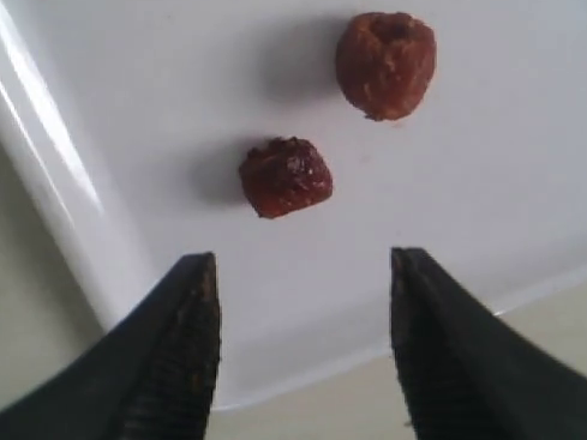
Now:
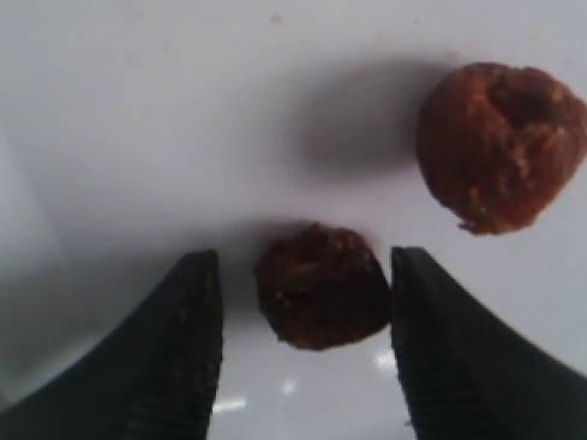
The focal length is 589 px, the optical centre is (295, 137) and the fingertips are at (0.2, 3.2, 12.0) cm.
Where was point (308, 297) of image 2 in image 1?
[274, 177]
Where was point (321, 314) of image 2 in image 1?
[282, 185]
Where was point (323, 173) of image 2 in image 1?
[278, 99]
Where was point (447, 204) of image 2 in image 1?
[356, 104]
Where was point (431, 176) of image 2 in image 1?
[346, 89]
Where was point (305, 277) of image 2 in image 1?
[270, 162]
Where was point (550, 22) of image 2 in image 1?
out of view
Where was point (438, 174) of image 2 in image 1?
[349, 85]
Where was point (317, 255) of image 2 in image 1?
[278, 151]
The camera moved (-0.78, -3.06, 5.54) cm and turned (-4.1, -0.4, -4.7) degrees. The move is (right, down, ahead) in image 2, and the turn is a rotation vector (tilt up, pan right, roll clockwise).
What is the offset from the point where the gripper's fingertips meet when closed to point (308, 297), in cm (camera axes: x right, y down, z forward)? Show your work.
In image 1: (274, 177)
Lens distortion: small
With the camera's turn undone = (274, 177) rotated by (4.1, 0.4, 4.7) degrees = (277, 133)
Disparity in y = 133 − 297 = -164 px
Pixels from centre = 133 − 137 = -4 px
Depth = (focal length × move down − pixels from centre × move ahead) / disparity = (589 × (-3.06) − (-4) × 5.54) / (-164) = (-1802.34 − (-22.16)) / (-164) = -1780.18 / (-164) = 10.9 cm
Right of the camera = (x − centre x) × depth / focal length = (308 − 295) × 10.9 / 589 = 0.2 cm
Down from the camera = (y − centre y) × depth / focal length = (297 − 137) × 10.9 / 589 = 3.0 cm
From the fingertips = (right, down, depth) − fingertips = (0.2, 3.0, 10.9) − (0.2, 3.2, 12.0) = (0.0, -0.2, -1.1) cm
Would closing now pinch that exact spot? yes
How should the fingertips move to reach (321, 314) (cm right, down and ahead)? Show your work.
In image 1: (282, 185)
Lens distortion: small
With the camera's turn undone = (282, 185) rotated by (4.1, 0.4, 4.7) degrees = (284, 142)
Disparity in y = 142 − 314 = -172 px
Pixels from centre = 142 − 137 = 5 px
Depth = (focal length × move down − pixels from centre × move ahead) / disparity = (589 × (-3.06) − 5 × 5.54) / (-172) = (-1802.34 − 27.7) / (-172) = -1830.04 / (-172) = 10.6 cm
Right of the camera = (x − centre x) × depth / focal length = (321 − 295) × 10.6 / 589 = 0.5 cm
Down from the camera = (y − centre y) × depth / focal length = (314 − 137) × 10.6 / 589 = 3.2 cm
From the fingertips = (right, down, depth) − fingertips = (0.5, 3.2, 10.6) − (0.2, 3.2, 12.0) = (0.3, 0.0, -1.4) cm
Would closing now pinch that exact spot? yes
